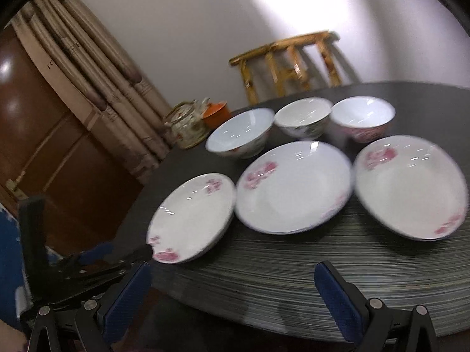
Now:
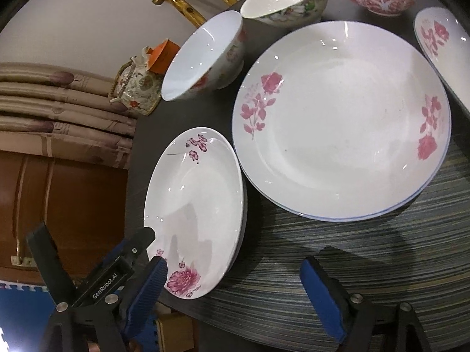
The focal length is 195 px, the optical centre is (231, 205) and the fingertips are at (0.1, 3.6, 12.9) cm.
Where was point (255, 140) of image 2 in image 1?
[248, 193]
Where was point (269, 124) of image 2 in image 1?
[259, 187]
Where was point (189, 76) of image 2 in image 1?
[228, 140]
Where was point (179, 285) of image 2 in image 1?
[164, 258]
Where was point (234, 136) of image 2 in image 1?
[238, 187]
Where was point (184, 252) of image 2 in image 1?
[175, 242]
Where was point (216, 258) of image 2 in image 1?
[197, 249]
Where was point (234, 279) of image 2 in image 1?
[202, 265]
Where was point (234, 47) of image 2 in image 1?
[260, 138]
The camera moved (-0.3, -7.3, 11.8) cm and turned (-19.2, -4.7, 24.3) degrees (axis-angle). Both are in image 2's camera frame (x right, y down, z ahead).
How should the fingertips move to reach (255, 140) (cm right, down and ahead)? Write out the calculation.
Same point in image 1: (248, 193)
Lens distortion: too large to triangulate
Depth: about 15.7 cm
Right of the camera: about 2.0 cm
Down from the camera: about -5.6 cm
Offset = (right, down, depth) - fingertips = (2.0, -5.6, 15.7) - (0.1, 3.6, 12.9) = (1.9, -9.2, 2.8) cm
Between the fingers? no
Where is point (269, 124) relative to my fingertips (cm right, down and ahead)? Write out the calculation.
Same point in image 1: (259, 187)
Lens distortion: too large to triangulate
Depth: about 16.0 cm
Right of the camera: about 3.4 cm
Down from the camera: about -7.3 cm
Offset = (right, down, depth) - fingertips = (3.4, -7.3, 16.0) - (0.1, 3.6, 12.9) = (3.3, -10.9, 3.1) cm
Between the fingers? no
